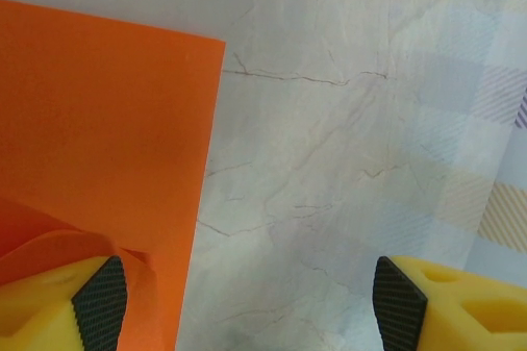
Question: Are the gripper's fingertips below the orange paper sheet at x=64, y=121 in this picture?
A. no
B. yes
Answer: B

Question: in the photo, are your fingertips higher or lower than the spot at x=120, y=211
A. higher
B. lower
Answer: B

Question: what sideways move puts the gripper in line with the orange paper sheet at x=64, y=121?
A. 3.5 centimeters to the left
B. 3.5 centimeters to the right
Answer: A

